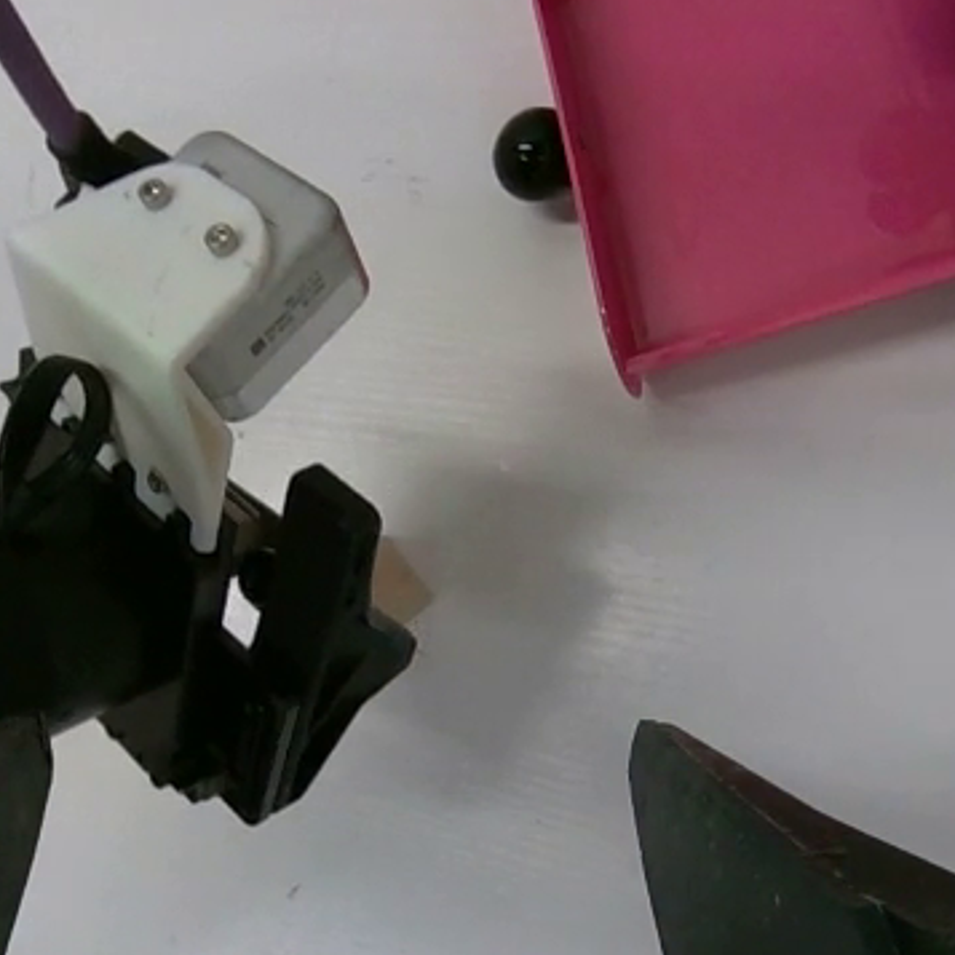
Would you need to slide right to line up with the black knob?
Yes.
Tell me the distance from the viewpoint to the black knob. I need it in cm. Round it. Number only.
35
